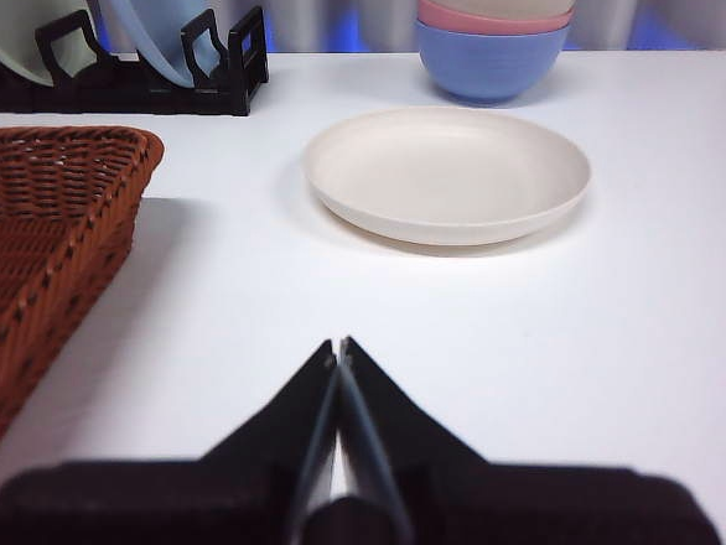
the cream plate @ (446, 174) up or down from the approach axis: Down.
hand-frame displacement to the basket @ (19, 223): 209 mm to the left, then 47 mm down, then 233 mm forward.
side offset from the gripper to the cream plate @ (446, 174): 82 mm to the right.
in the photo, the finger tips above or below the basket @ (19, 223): Below.
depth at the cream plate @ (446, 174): 425 mm.
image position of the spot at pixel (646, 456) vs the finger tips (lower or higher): Lower.
